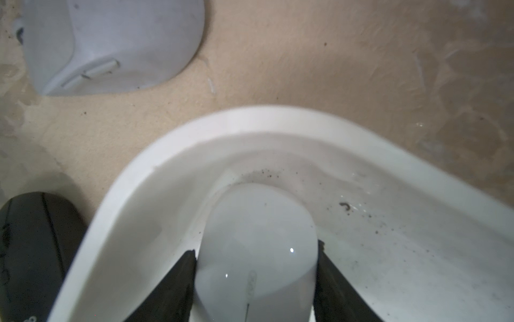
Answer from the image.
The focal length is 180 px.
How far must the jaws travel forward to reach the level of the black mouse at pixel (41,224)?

1.5 cm

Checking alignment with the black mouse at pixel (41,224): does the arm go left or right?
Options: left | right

left

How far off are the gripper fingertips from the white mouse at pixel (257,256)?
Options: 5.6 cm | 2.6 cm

2.6 cm

